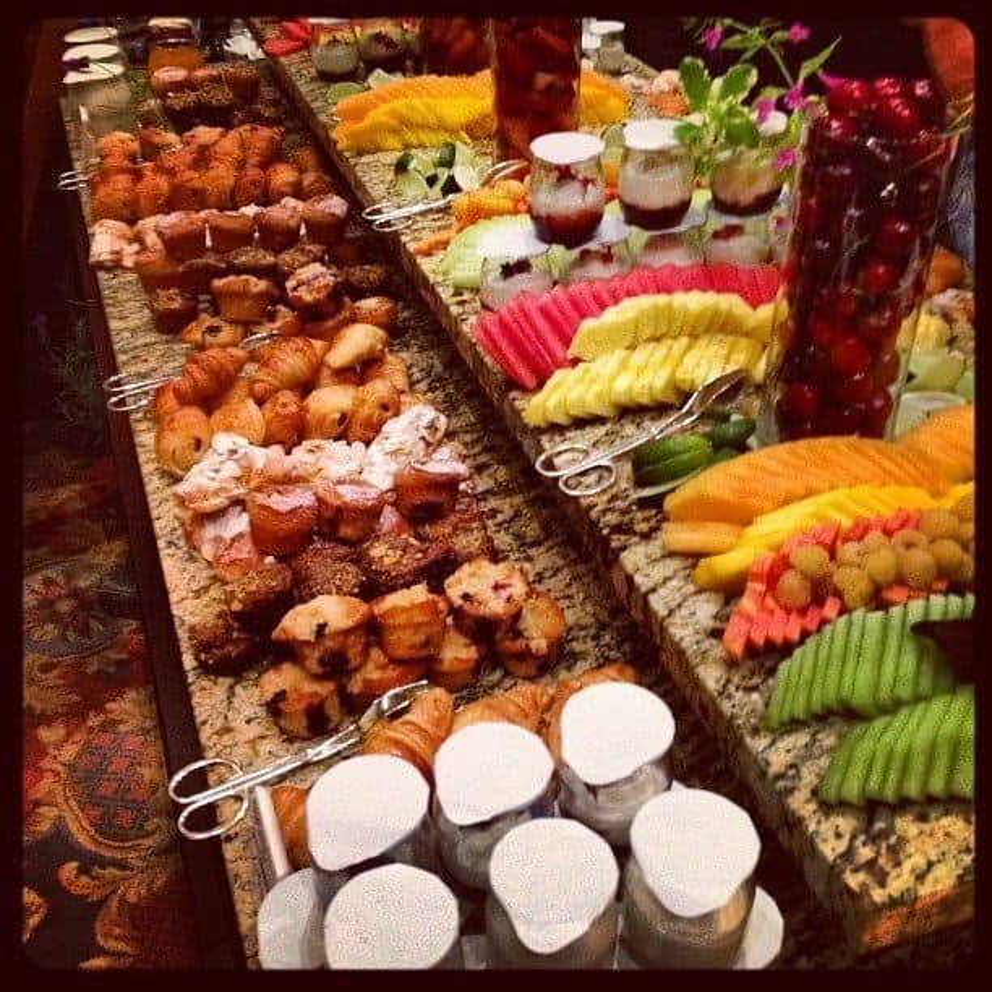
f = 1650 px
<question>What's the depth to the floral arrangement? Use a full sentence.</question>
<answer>The range from the camera to the floral arrangement is 137.8 centimetres.</answer>
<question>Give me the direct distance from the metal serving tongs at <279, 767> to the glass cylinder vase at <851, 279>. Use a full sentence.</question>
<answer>Between the metal serving tongs at <279, 767> and the glass cylinder vase at <851, 279>, the distance is 52.7 centimetres.</answer>
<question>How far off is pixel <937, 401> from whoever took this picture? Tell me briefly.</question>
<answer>The camera sees pixel <937, 401> at a depth of 118.1 centimetres.</answer>
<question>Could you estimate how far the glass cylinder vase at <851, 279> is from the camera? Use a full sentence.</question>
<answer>The glass cylinder vase at <851, 279> is at a depth of 110.8 centimetres.</answer>
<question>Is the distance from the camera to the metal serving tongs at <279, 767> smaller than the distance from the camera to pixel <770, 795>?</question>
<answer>no</answer>
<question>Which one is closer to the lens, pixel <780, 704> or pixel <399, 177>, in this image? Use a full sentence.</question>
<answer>Between pixel <780, 704> and pixel <399, 177>, the one that comes first in depth is pixel <780, 704>.</answer>
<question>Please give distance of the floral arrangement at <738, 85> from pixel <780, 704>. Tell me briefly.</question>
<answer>Straight-line distance, the floral arrangement at <738, 85> to pixel <780, 704>: 60.1 centimetres.</answer>
